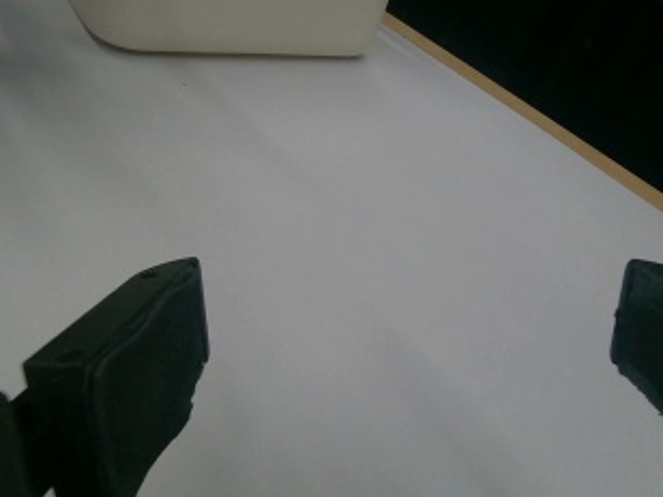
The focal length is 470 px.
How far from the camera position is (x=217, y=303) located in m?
0.20

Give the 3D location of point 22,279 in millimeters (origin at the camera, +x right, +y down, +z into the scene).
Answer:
(-115, 12, 183)

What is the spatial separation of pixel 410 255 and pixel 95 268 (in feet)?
0.48

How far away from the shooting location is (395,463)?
0.536ft

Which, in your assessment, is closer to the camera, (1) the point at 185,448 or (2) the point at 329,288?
(1) the point at 185,448

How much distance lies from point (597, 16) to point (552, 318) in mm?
1454

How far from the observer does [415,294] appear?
8.95 inches

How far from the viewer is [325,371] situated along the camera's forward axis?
7.25 inches

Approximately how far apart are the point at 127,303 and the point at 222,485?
0.312 feet

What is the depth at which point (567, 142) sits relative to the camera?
0.48 meters

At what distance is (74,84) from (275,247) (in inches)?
6.68

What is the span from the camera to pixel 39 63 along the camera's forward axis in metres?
0.30

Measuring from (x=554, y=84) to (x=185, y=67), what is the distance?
1.44 metres

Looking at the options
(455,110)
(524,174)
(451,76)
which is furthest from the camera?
(451,76)

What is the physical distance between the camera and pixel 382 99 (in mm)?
386

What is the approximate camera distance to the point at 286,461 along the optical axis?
15.6 cm

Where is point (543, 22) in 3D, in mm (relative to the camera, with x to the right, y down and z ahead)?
(652, -695, 1374)

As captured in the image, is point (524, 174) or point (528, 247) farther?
point (524, 174)

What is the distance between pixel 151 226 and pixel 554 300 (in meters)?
0.21

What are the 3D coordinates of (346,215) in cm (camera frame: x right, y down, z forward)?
(0.9, -1.9, 26.0)

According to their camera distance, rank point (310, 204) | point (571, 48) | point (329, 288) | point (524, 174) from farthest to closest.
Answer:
point (571, 48)
point (524, 174)
point (310, 204)
point (329, 288)

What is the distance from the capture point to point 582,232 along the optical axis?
312mm

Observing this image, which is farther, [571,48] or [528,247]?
[571,48]
